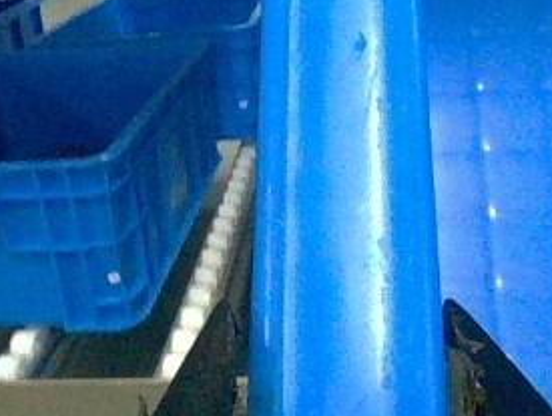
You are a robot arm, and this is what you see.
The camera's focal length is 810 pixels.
### quick check: pixel x=544, y=300 or pixel x=19, y=264 closer to cam?
pixel x=544, y=300

### Need to know the nearer one: the smaller empty blue plastic box @ x=9, y=179 or pixel x=318, y=286.
pixel x=318, y=286

### how far between the smaller empty blue plastic box @ x=9, y=179 and pixel x=338, y=302
(in mm) Digits only.
609

### Check whether the distance from the camera to pixel x=338, y=302 is below 49 millimeters. Yes or no?
no

### Is pixel x=237, y=75 in excess of 500 millimeters from the lens? Yes or no?
yes

### Guess how far pixel x=350, y=61 is from the lens. (in mm) Digits only.
89

### how far is it pixel x=544, y=300 to pixel x=19, y=264
(in mm) Digits only.
534

